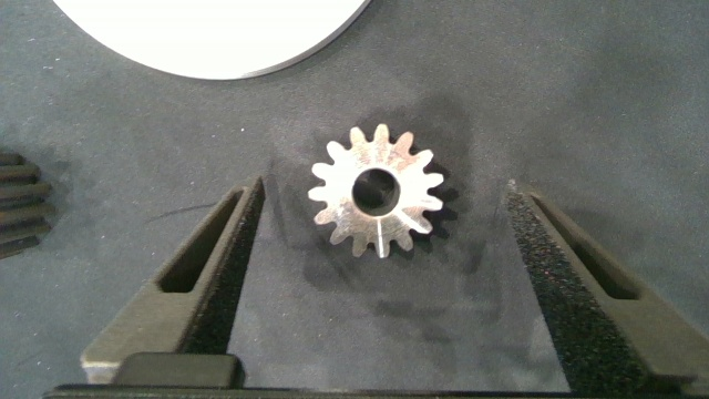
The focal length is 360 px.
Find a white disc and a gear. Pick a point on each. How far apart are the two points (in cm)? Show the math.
White disc: pixel (207, 39), depth ~ 12.3 cm
Gear: pixel (378, 223), depth ~ 11.5 cm
Offset in the image plane ~ 8.5 cm
Depth offset = 12.3 - 11.5 = 0.8 cm
Total distance = sqrt(offset in the image plane**2 + depth offset**2) = sqrt(8.5**2 + 0.8**2) = 8.5 cm
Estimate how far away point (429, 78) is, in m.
0.13
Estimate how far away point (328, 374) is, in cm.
14.7
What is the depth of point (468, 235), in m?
0.14
